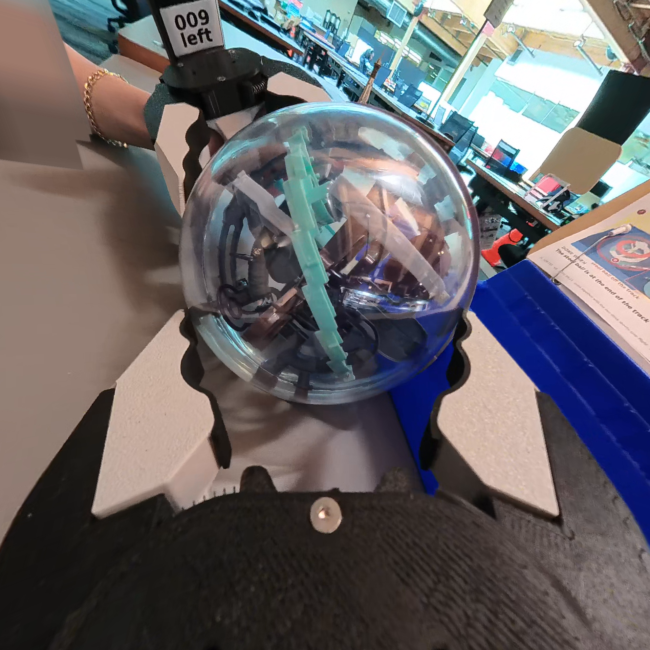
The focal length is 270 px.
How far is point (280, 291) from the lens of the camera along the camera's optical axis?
0.111 meters

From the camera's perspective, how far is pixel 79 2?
2.871m

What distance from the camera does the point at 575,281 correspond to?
0.986 feet

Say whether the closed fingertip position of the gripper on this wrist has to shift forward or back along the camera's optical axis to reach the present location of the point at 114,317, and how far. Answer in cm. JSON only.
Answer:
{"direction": "forward", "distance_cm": 2.2}

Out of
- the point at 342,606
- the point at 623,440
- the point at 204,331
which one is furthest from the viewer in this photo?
the point at 623,440

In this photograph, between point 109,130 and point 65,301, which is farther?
point 109,130

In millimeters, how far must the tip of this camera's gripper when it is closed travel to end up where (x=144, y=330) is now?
121

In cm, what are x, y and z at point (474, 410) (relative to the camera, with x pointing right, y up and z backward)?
(4.1, -2.3, -7.4)

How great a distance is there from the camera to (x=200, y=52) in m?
0.209

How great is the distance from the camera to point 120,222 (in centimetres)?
22.6

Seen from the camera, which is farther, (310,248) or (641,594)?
(310,248)

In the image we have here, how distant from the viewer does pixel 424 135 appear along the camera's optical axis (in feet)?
0.380

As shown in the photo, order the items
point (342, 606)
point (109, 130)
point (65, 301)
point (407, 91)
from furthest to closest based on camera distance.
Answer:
1. point (407, 91)
2. point (109, 130)
3. point (65, 301)
4. point (342, 606)

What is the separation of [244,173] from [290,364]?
0.082m

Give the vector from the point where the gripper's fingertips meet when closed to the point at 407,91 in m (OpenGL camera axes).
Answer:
(1.234, 3.470, -3.912)

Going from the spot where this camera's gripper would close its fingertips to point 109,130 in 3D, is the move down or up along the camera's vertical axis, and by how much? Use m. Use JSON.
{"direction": "up", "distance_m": 0.174}

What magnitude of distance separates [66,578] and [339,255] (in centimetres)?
10.4

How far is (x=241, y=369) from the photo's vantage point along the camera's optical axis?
124 millimetres

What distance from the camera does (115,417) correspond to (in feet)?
0.235

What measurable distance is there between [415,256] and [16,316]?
21.2 cm

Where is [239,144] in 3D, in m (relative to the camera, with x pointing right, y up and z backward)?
(-0.036, 0.077, -0.116)

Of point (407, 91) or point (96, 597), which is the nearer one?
point (96, 597)

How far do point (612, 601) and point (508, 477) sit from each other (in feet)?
0.066

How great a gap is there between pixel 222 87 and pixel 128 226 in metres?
0.131

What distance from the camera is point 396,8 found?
195.44 inches

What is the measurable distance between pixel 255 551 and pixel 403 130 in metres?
0.145

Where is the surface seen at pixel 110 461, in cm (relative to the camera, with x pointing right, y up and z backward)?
(-4.9, -3.1, -6.2)
